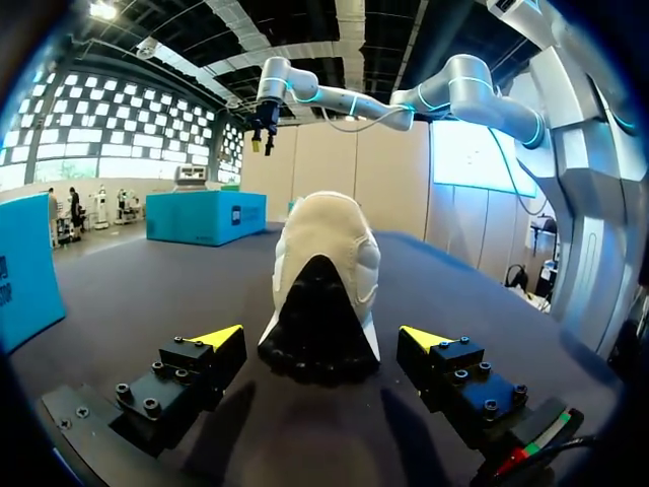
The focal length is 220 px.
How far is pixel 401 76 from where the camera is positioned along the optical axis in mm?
3989

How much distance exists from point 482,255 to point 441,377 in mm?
2695

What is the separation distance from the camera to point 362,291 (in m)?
0.13

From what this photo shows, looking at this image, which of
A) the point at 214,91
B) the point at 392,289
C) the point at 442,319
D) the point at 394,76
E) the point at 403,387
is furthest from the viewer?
the point at 214,91

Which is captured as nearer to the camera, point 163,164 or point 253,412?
point 253,412

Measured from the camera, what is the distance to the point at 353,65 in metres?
3.89

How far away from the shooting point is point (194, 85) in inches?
164.29

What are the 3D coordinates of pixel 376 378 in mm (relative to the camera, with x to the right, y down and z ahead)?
(39, 94, 131)

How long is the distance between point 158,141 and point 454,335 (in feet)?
23.45

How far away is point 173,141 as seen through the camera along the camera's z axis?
481.7 centimetres

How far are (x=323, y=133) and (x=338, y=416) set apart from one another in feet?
8.66

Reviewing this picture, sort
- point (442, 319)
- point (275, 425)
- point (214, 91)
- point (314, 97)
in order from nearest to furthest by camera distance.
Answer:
point (275, 425), point (442, 319), point (314, 97), point (214, 91)

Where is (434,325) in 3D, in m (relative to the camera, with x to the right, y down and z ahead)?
(0.123, 0.085, 0.203)

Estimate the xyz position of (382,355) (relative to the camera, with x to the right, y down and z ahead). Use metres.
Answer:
(0.050, 0.089, 0.158)

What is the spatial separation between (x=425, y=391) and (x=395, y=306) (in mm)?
185

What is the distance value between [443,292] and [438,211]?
208.9 centimetres

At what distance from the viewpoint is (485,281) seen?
0.34 metres

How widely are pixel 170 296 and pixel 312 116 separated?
23.079ft

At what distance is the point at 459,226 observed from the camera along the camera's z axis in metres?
2.02

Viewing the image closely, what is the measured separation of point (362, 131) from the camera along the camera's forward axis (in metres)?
2.13

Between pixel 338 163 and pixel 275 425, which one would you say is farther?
pixel 338 163

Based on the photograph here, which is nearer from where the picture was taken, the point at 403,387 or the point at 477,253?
the point at 403,387

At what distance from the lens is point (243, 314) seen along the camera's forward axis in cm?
20.8
